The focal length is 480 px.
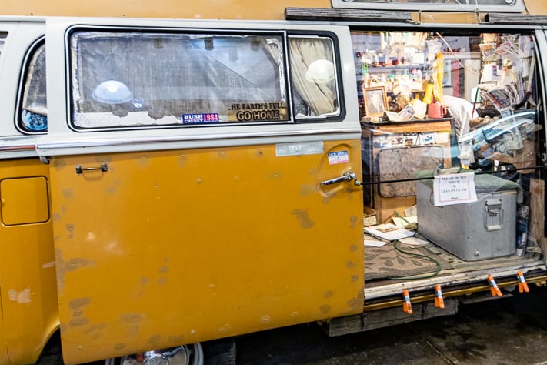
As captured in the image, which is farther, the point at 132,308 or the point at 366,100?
the point at 366,100

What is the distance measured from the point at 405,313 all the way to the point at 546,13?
2284mm

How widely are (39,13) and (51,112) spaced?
0.52m

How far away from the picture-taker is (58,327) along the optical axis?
265 centimetres

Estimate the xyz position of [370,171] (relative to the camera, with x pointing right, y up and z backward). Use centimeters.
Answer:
(119, 15, -568)

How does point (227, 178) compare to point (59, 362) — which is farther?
point (59, 362)

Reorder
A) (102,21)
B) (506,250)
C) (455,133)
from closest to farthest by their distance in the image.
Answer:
(102,21) < (506,250) < (455,133)

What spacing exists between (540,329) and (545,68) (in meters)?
2.09

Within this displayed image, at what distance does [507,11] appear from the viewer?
9.74 feet

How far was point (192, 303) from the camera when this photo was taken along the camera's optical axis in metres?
2.68

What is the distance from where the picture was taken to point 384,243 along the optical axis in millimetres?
4316

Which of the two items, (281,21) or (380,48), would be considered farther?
(380,48)

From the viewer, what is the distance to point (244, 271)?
2.72m

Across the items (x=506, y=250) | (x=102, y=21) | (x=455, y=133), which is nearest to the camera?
(x=102, y=21)

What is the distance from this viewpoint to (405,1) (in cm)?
285

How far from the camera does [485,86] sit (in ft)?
14.8

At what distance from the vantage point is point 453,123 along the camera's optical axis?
576 centimetres

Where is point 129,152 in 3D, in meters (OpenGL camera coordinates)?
(-0.70, 0.16, -2.48)

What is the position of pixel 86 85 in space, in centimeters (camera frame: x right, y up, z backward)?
(-91, 49, -248)

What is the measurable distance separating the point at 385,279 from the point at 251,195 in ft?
4.16

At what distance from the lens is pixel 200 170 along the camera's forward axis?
8.45 feet

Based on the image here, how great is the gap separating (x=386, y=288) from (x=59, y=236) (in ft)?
6.23

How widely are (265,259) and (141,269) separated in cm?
64
